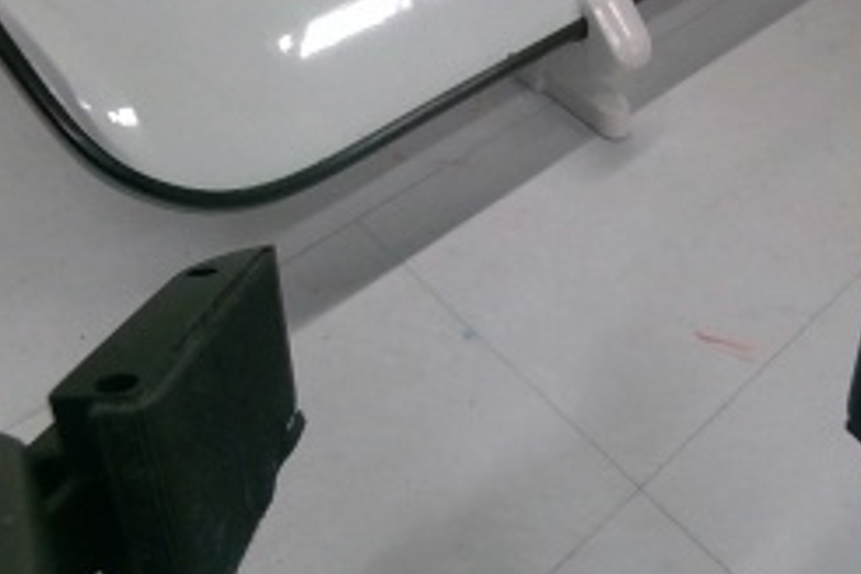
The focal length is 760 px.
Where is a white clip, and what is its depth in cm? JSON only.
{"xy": [575, 75], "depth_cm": 19.6}
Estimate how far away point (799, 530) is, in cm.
15.1
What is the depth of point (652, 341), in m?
0.172
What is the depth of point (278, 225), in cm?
18.0
